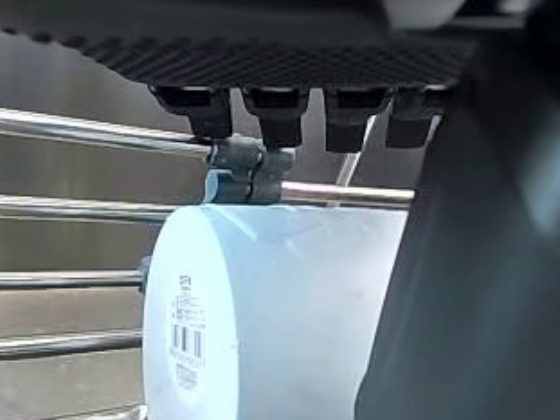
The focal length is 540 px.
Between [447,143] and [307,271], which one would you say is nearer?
[447,143]

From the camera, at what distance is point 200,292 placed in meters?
0.104

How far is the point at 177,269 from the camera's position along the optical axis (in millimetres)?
115

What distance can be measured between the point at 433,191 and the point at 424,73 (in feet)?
0.059

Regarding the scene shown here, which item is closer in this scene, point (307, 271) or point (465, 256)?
point (465, 256)

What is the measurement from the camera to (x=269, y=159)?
0.482ft

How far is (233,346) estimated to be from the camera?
0.092 metres

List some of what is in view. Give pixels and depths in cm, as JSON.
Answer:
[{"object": "cup", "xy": [240, 370], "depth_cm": 9.1}]

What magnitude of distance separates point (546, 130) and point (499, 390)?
25 mm

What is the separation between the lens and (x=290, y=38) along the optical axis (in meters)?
0.059

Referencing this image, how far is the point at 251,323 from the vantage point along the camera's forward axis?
0.092 m

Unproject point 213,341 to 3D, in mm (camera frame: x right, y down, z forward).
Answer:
(-12, 24, 98)

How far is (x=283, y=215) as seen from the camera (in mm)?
109

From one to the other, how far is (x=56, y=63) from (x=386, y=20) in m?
0.308

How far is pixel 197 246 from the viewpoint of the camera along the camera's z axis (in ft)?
0.352

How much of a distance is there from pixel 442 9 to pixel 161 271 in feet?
0.295

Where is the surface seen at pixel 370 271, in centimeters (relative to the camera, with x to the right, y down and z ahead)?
(1.7, 1.2, 10.2)
